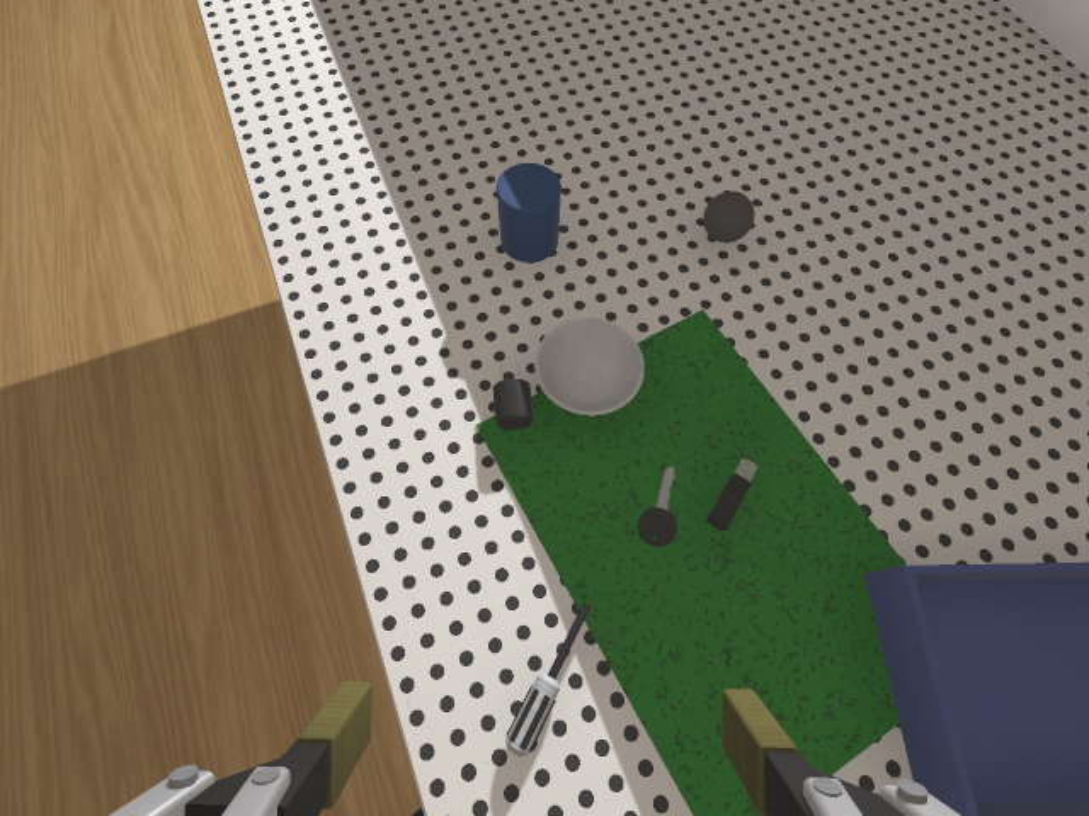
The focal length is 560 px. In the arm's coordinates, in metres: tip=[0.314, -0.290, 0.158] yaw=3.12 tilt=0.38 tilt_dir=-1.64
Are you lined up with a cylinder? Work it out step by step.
Cylinder: at (528, 211)
Going straight down, the gripper lands at: (539, 672)
Error right in the picture ≈ -0.016 m
Error up in the picture ≈ 0.327 m
Picture right, in the arm's axes = (cos(yaw), sin(yaw)) = (cos(3.12), sin(3.12)) = (-1.000, 0.022)
Picture up, in the arm's axes = (-sin(yaw), cos(yaw)) = (-0.022, -1.000)
Move = error right · picture right + error up · picture up = -0.016 · (-1.000, 0.022) + 0.327 · (-0.022, -1.000) = (0.009, -0.327) m
New position = tip + move = (0.314, -0.290) + (0.009, -0.327) = (0.323, -0.617) m
Distance to move = √(0.009² + (-0.327)²) = 0.327 m
Lined up (within 0.02 m)? 0.327 ≥ 0.02, so no
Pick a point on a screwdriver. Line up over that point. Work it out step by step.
Screwdriver: at (540, 697)
Going straight down, the gripper lands at: (539, 672)
Error right in the picture ≈ 0.001 m
Error up in the picture ≈ -0.013 m
Picture right, in the arm's axes = (cos(yaw), sin(yaw)) = (cos(3.12), sin(3.12)) = (-1.000, 0.022)
Picture up, in the arm's axes = (-sin(yaw), cos(yaw)) = (-0.022, -1.000)
Move = error right · picture right + error up · picture up = 0.001 · (-1.000, 0.022) + (-0.013) · (-0.022, -1.000) = (-0.001, 0.013) m
New position = tip + move = (0.314, -0.290) + (-0.001, 0.013) = (0.313, -0.277) m
Distance to move = √((-0.001)² + 0.013²) = 0.013 m
Lined up before moving (within 0.02 m)? 0.013 < 0.02, so yes
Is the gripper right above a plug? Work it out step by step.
Plug: at (732, 495)
Going straight down, the gripper lands at: (539, 672)
Error right in the picture ≈ 0.134 m
Error up in the picture ≈ 0.118 m
Picture right, in the arm's axes = (cos(yaw), sin(yaw)) = (cos(3.12), sin(3.12)) = (-1.000, 0.022)
Picture up, in the arm's axes = (-sin(yaw), cos(yaw)) = (-0.022, -1.000)
Move = error right · picture right + error up · picture up = 0.134 · (-1.000, 0.022) + 0.118 · (-0.022, -1.000) = (-0.137, -0.115) m
New position = tip + move = (0.314, -0.290) + (-0.137, -0.115) = (0.177, -0.405) m
Distance to move = √((-0.137)² + (-0.115)²) = 0.179 m
Lined up (within 0.02 m)? 0.179 ≥ 0.02, so no
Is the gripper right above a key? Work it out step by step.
Key: at (659, 517)
Going straight down, the gripper lands at: (539, 672)
Error right in the picture ≈ 0.084 m
Error up in the picture ≈ 0.103 m
Picture right, in the arm's axes = (cos(yaw), sin(yaw)) = (cos(3.12), sin(3.12)) = (-1.000, 0.022)
Picture up, in the arm's axes = (-sin(yaw), cos(yaw)) = (-0.022, -1.000)
Move = error right · picture right + error up · picture up = 0.084 · (-1.000, 0.022) + 0.103 · (-0.022, -1.000) = (-0.086, -0.101) m
New position = tip + move = (0.314, -0.290) + (-0.086, -0.101) = (0.228, -0.391) m
Distance to move = √((-0.086)² + (-0.101)²) = 0.133 m
Lined up (within 0.02 m)? 0.133 ≥ 0.02, so no
